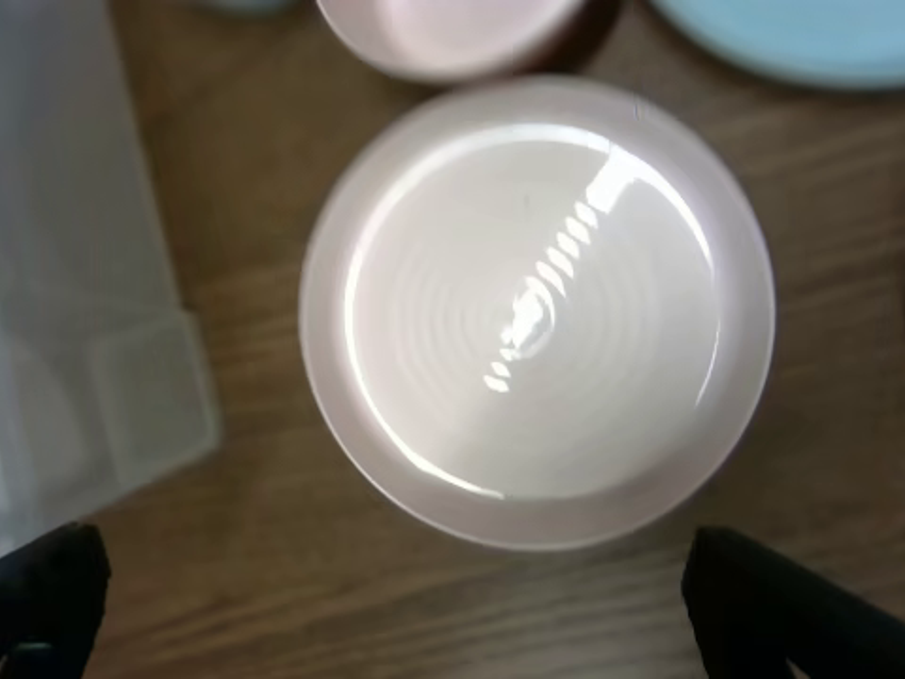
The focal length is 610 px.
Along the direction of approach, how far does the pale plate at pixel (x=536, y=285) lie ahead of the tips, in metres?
about 0.173 m
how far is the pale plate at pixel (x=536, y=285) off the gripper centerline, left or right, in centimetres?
6.2 cm to the right
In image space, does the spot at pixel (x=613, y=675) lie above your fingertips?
no
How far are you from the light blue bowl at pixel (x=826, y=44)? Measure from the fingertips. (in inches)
about 9.8 in
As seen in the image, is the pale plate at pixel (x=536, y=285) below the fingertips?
no
